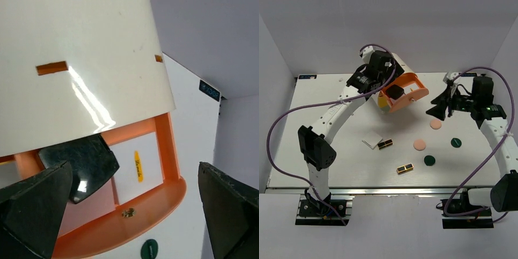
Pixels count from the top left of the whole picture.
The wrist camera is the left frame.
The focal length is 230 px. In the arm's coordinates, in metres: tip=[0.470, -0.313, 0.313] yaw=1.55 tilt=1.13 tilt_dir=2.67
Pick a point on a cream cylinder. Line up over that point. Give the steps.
Cream cylinder: pixel (65, 70)
Going straight down, the gripper lands at: (18, 160)
Offset right in the image ≈ -0.028 m (measured parallel to the ground, though from here the point appears right of the landing spot)
Offset up in the image ≈ 0.071 m
Image right, in the arm's axes = (cos(yaw), sin(yaw)) = (cos(1.55), sin(1.55)) = (0.021, 1.000)
Image up, in the arm's axes = (-sin(yaw), cos(yaw)) = (-1.000, 0.021)
Move = offset right × image right + offset up × image up = -0.028 × (0.021, 1.000) + 0.071 × (-1.000, 0.021) = (-0.072, -0.027) m
Target = tip + move = (0.470, -0.313) + (-0.072, -0.027) = (0.398, -0.340) m
Length of the move = √((-0.072)² + (-0.027)²) = 0.077 m
Lined up before the move (within 0.02 m)? 0.077 ≥ 0.02, so no
